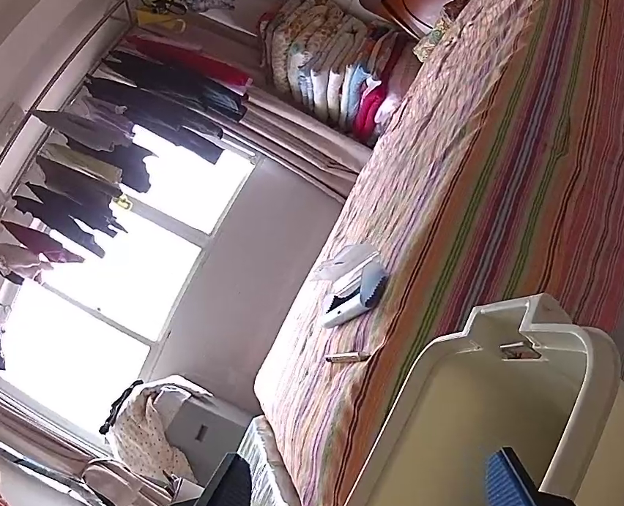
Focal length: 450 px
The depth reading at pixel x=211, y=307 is 291 centimetres.
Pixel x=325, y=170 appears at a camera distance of 302 centimetres.
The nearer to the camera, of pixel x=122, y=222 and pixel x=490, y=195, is pixel x=490, y=195.
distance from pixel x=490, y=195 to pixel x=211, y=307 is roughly 263 centimetres
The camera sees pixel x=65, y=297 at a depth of 275 centimetres.
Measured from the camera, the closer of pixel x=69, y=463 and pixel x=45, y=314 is pixel x=69, y=463.
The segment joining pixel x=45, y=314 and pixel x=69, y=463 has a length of 138 centimetres.
